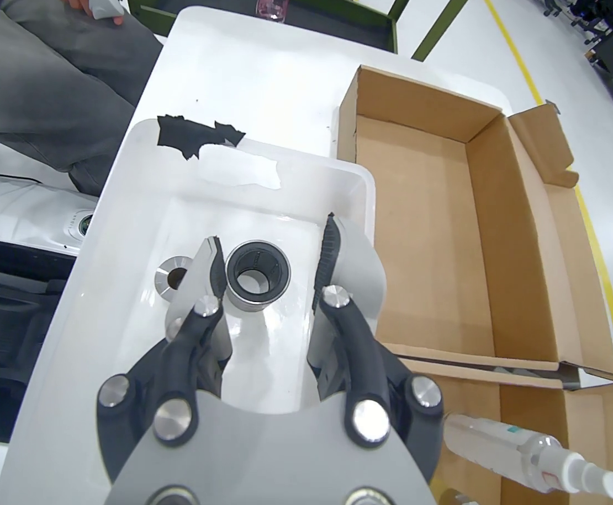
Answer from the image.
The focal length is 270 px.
Operator: how far away is the spot at pixel column 418, row 150 from the camera in this shot
(in cm) A rough figure will do. Say it as you would aloud.
Robot: thirty-eight centimetres
Operator: Camera-wise, the spot at pixel column 266, row 397 or the spot at pixel column 458, row 220, which is closer?
Robot: the spot at pixel column 266, row 397
Operator: Guess how far the spot at pixel column 78, row 291 is from the lens. (in cm) A rough figure will do. Say it as you would aloud.
Robot: fifteen centimetres
